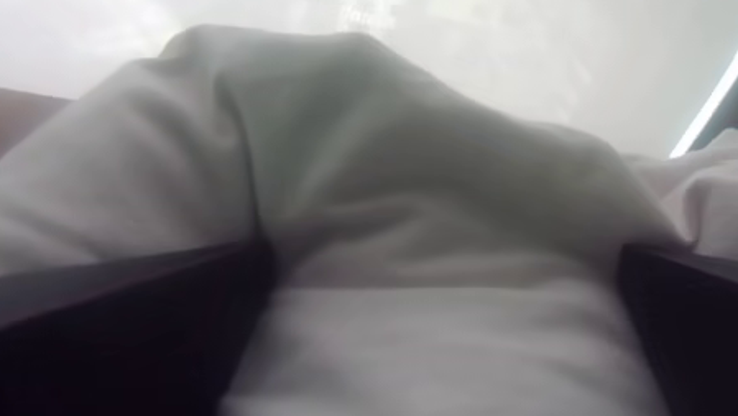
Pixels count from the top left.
How far away does the spot at x=592, y=226 sit from the point where this was shot?
(1) 13 inches
(2) 4 inches
(3) 7 inches
(4) 24 inches
(2)
Figure out whether the spot at x=194, y=319 or the spot at x=576, y=66 is nearer the camera.
(1) the spot at x=194, y=319
(2) the spot at x=576, y=66
(1)
Say whether the spot at x=653, y=41 sits closer to the lens than the spot at x=339, y=125 does.
(1) Yes
(2) No
(2)
How far away does the spot at x=109, y=12 sit from the point where this was shot?
(1) 44 inches
(2) 10 inches
(3) 17 inches
(4) 27 inches
(3)
Work out how far the spot at x=416, y=148 is from the camera's viewpoint.
(1) 6 inches
(2) 4 inches
(2)
How far is the spot at x=592, y=226 from the spot at x=576, y=66?
(1) 18 inches
(2) 11 inches
(3) 7 inches
(1)
distance the spot at x=194, y=319 and the spot at x=416, y=148
(1) 8 inches
(2) 4 inches
(3) 2 inches
(4) 1 inch
(3)
